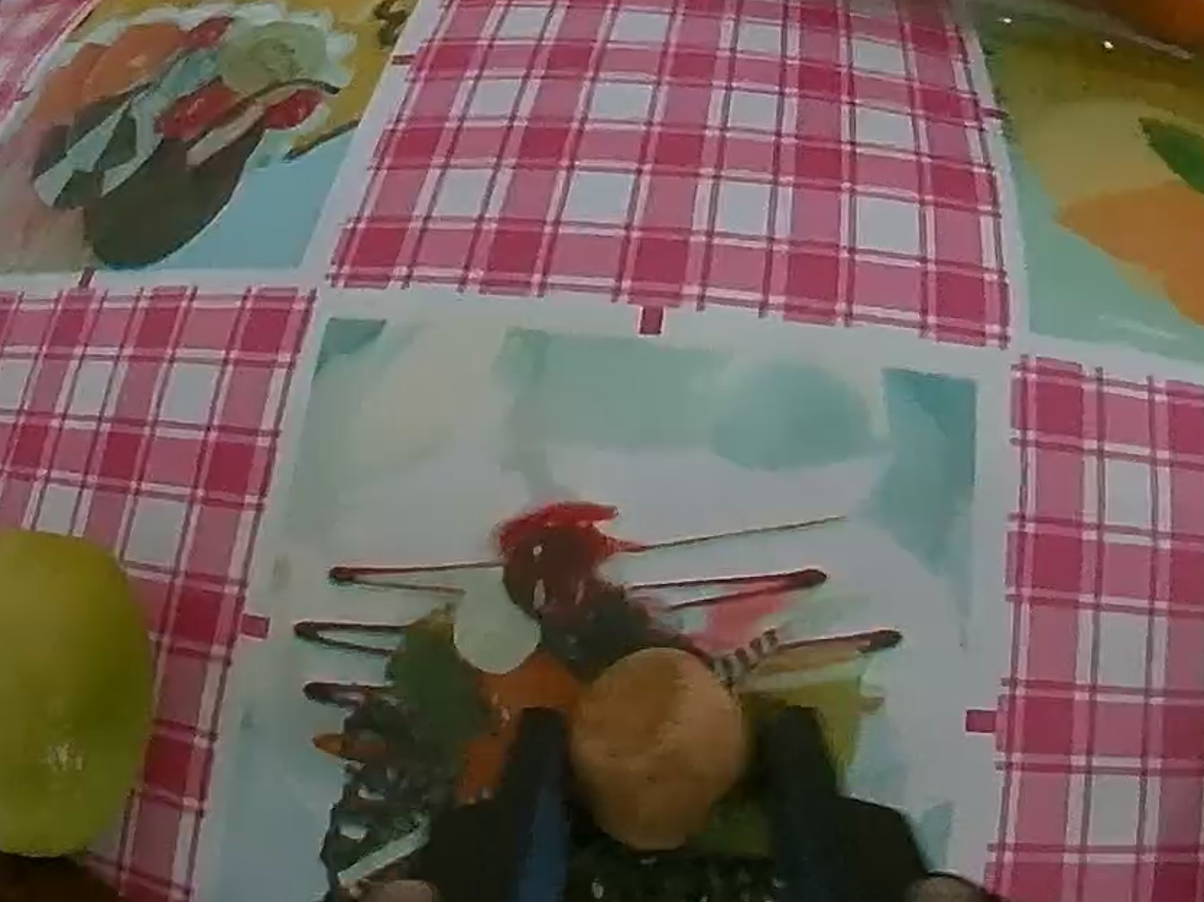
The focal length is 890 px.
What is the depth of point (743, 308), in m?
0.147
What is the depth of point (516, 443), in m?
0.141
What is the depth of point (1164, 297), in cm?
14.6
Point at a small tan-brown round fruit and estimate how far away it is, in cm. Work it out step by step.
Position in the image: (658, 737)
Opposite edges: (590, 812), (720, 682)
Size in the image = √((720 - 590)² + (812 - 682)²) = 184 px
True size ≈ 2.4 cm
Depth = focal length × true size / size in the image = 890 × 2.4 / 184 = 11.6 cm
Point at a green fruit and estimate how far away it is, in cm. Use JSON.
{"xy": [39, 665], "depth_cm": 10.0}
